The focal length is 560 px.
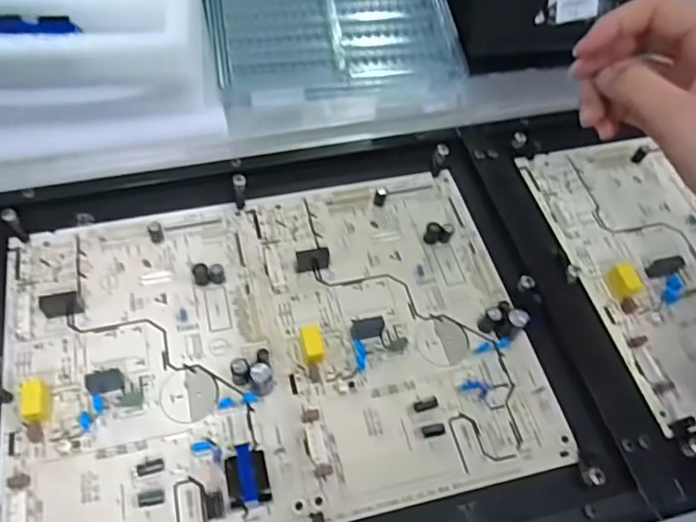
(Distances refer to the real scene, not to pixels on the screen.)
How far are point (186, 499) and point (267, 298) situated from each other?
4.61 inches

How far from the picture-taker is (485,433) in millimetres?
305

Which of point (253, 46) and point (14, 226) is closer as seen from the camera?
point (14, 226)

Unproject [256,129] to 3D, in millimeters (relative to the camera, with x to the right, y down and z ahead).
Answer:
(-64, -91, 387)

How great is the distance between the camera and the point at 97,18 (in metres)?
0.311

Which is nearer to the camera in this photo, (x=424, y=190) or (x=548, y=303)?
(x=548, y=303)

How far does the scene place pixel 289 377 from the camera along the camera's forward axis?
0.309 meters

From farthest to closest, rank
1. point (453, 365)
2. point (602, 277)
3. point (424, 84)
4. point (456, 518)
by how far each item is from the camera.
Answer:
point (424, 84) → point (602, 277) → point (453, 365) → point (456, 518)

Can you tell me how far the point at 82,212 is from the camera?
1.141 ft

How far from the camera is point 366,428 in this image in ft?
0.979

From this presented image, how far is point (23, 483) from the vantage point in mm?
264

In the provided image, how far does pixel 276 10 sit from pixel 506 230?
229mm

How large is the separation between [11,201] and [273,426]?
21.2 cm

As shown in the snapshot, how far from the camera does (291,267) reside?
0.344 metres

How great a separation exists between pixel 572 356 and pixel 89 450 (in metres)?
0.267

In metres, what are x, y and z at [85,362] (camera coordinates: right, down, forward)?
(-0.144, 0.056, 0.300)

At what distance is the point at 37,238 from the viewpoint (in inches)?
13.19

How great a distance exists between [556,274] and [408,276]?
0.091 metres

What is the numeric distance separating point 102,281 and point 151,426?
94 mm

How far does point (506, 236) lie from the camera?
365 millimetres

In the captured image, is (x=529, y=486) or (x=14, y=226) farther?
(x=14, y=226)

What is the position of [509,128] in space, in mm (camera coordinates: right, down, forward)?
(114, -94, 406)

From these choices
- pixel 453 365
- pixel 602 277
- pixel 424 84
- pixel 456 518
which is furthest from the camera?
pixel 424 84
